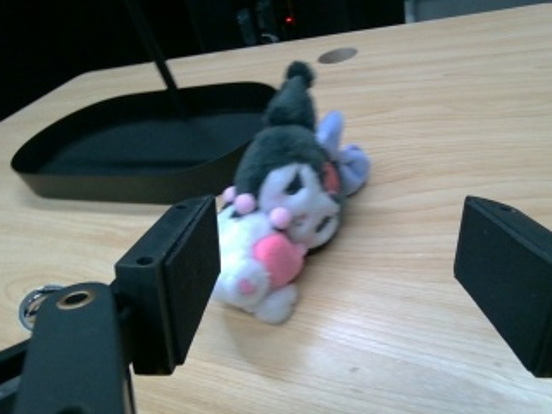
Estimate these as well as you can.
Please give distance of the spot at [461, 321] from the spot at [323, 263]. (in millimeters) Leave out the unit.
78
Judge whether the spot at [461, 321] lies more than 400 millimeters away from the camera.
nope
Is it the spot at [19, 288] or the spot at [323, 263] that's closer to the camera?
spot at [323, 263]
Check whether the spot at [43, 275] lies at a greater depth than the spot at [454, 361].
yep
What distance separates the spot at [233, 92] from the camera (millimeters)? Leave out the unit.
392
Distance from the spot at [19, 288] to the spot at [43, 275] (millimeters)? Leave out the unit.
17
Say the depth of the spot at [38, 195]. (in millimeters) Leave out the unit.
380
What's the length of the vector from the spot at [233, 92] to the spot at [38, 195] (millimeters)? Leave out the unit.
215
